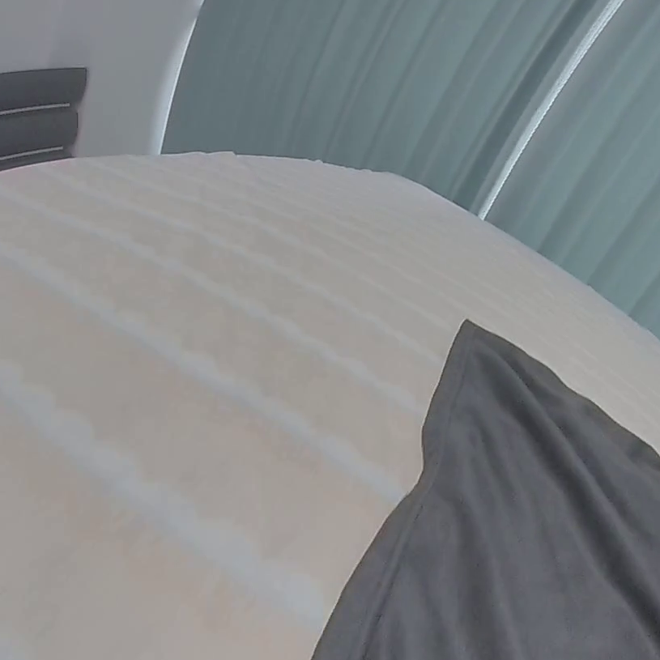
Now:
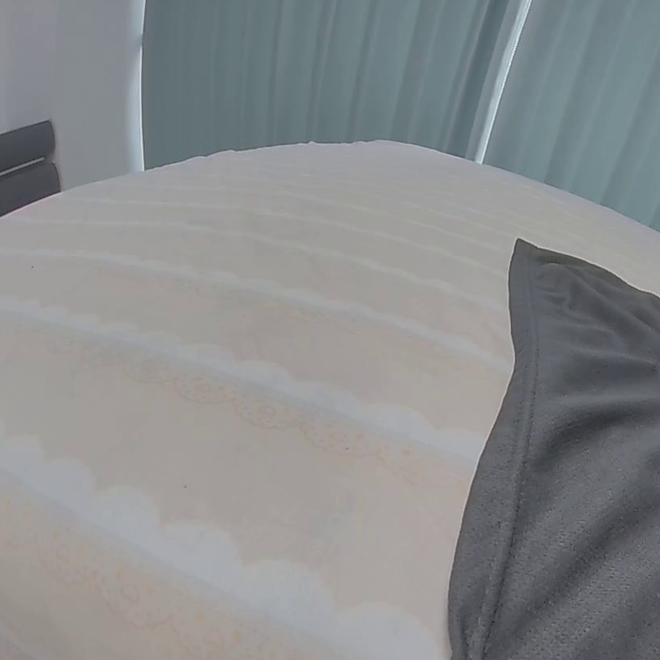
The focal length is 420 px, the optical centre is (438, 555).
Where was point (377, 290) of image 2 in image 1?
[279, 365]
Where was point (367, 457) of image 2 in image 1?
[178, 585]
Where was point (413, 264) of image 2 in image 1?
[336, 334]
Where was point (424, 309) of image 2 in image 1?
[318, 397]
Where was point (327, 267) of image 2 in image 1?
[241, 326]
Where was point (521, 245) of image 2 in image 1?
[467, 328]
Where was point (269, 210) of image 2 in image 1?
[223, 238]
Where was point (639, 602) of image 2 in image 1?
out of view
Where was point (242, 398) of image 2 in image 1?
[83, 491]
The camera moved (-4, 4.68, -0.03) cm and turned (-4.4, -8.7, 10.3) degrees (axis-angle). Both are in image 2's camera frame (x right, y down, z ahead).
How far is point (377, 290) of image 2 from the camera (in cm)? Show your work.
Same point in image 1: (279, 365)
Lens distortion: too large to triangulate
Estimated depth ≈ 22.2 cm
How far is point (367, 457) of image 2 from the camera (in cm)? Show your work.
Same point in image 1: (178, 585)
Lens distortion: too large to triangulate
Estimated depth ≈ 14.0 cm
